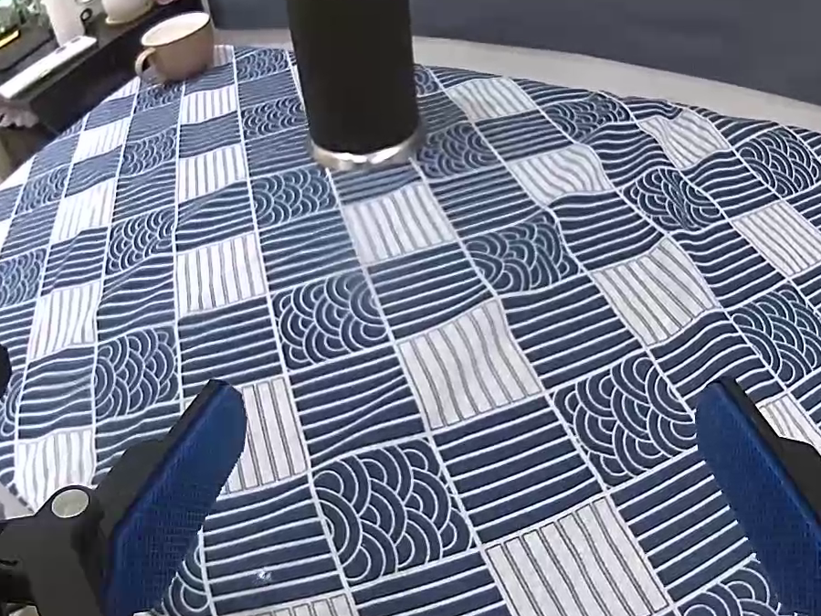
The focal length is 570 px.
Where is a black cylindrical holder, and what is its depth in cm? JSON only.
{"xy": [351, 41], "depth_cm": 43.0}
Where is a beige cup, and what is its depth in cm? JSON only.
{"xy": [178, 46], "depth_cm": 63.7}
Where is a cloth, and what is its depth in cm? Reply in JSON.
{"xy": [472, 540], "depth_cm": 26.1}
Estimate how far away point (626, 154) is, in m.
0.500
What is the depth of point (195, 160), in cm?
53.3
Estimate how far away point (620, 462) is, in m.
0.289
